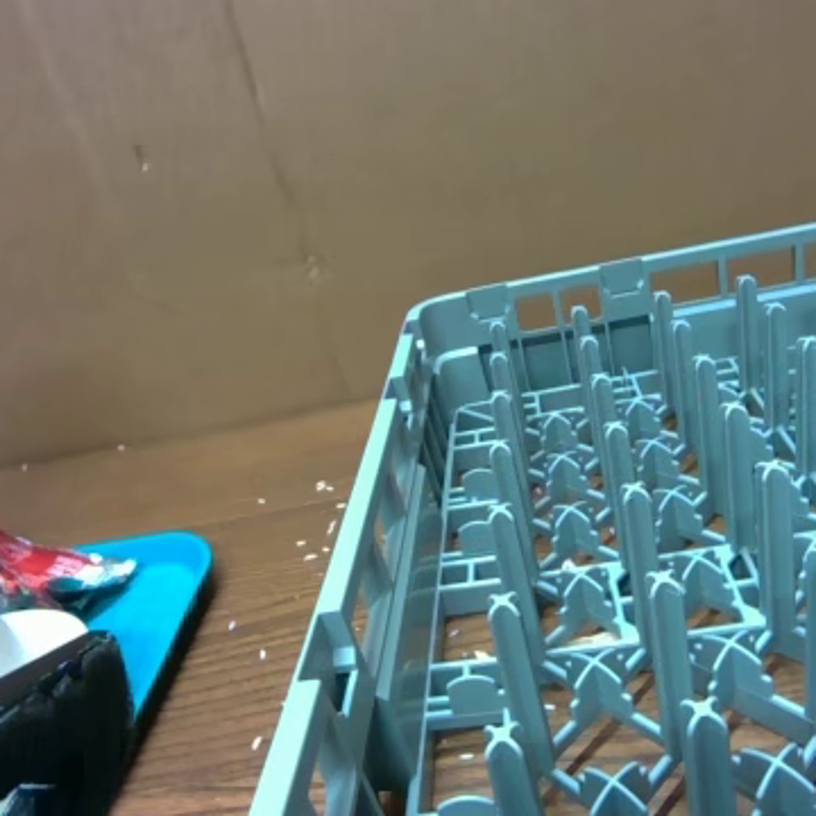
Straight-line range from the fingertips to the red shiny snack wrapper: 17.4 in.
